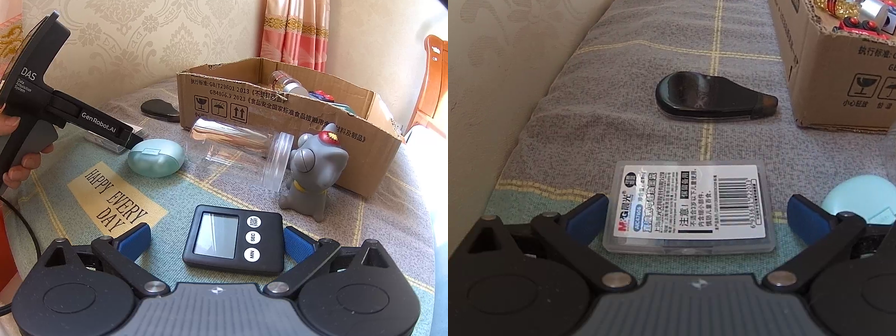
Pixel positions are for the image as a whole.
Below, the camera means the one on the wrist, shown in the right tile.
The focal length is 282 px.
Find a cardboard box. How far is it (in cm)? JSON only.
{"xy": [868, 73], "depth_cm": 14.8}
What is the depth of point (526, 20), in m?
0.186
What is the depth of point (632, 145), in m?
0.186
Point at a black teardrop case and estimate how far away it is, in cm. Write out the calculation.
Pixel: (710, 99)
Edges: (654, 94), (778, 99)
Span in pixels = sqrt((778 - 654)^2 + (99 - 94)^2) = 124 px
True span ≈ 8.9 cm
Distance from the camera = focal length * true span / span in pixels = 282 * 8.9 / 124 = 20.2 cm
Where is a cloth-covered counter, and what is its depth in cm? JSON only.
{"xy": [642, 73], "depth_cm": 22.4}
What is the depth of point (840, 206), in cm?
13.1
